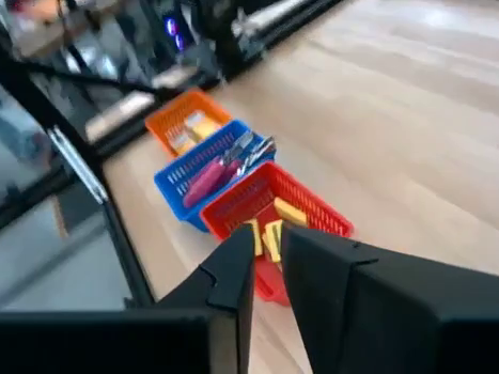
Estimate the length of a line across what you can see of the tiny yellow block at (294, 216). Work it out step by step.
Real span: about 5.0 cm
Opposite edges: (273, 203), (307, 224)
Span in the image = sqrt((307 - 273)^2 + (224 - 203)^2) = 40 px
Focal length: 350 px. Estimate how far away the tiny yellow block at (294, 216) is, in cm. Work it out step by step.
Distance = focal length * real span / span in the image = 350 * 5.0 / 40 = 43.8 cm
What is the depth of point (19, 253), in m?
2.007
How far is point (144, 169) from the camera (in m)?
0.622
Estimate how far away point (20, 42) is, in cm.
168.7
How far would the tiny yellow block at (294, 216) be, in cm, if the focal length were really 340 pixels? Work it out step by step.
Distance = focal length * real span / span in the image = 340 * 5.0 / 40 = 42.5 cm
